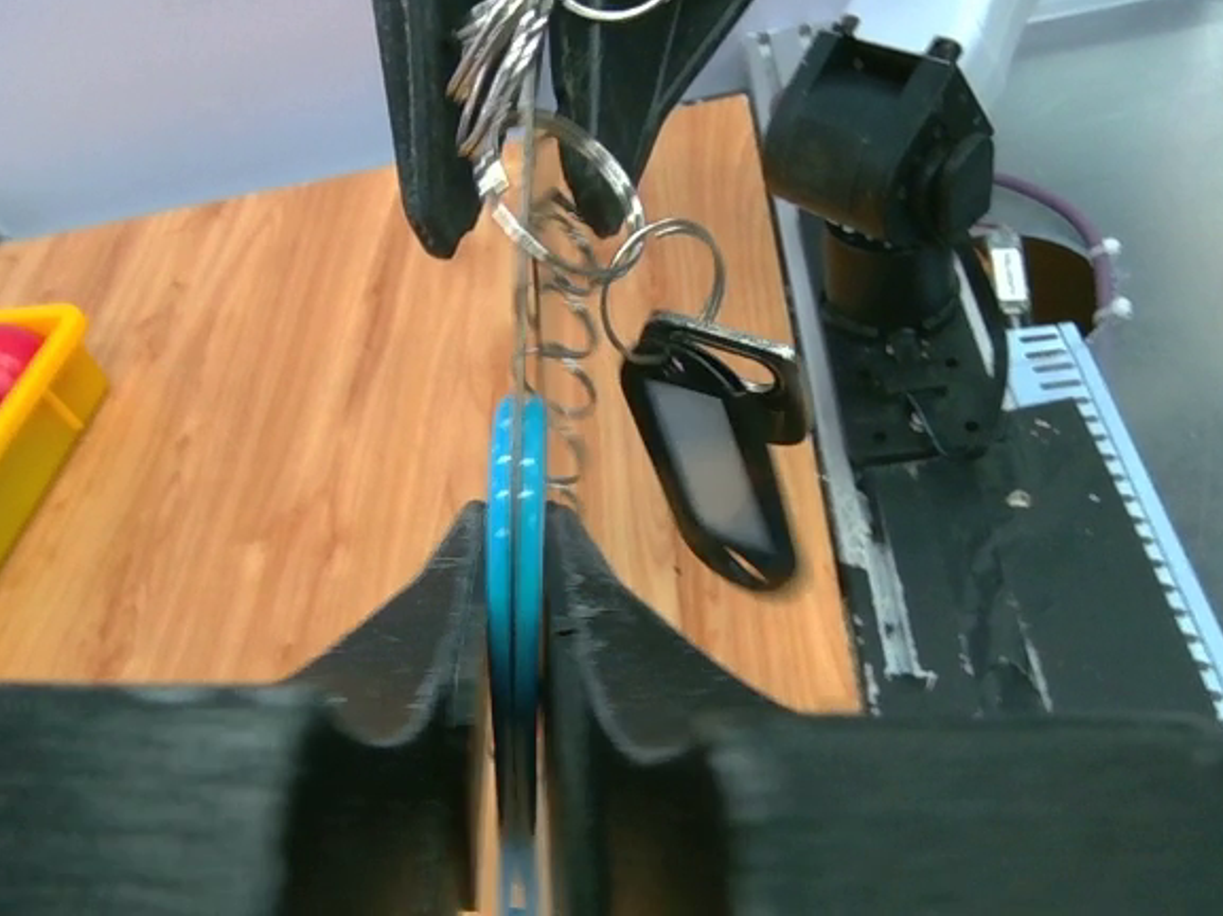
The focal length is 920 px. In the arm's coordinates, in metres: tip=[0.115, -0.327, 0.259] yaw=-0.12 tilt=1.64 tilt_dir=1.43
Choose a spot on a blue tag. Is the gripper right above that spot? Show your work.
Blue tag: at (518, 461)
Going straight down, the gripper lands: below the picture
Gap right in the picture: about 0.009 m
Gap up in the picture: about -0.012 m (measured parallel to the ground, though from here the point appears above the landing spot)
Picture right, in the arm's axes = (cos(yaw), sin(yaw)) = (cos(-0.12), sin(-0.12)) = (0.993, -0.120)
Picture up, in the arm's axes = (-sin(yaw), cos(yaw)) = (0.120, 0.993)
Move = gap right * picture right + gap up * picture up = 0.009 * (0.993, -0.120) + (-0.012) * (0.120, 0.993) = (0.007, -0.013) m
Target = tip + move = (0.115, -0.327) + (0.007, -0.013) = (0.122, -0.340) m
Distance to move = sqrt(0.007^2 + (-0.013)^2) = 0.015 m
Lined up (within 0.02 m)? 0.015 < 0.02, so yes
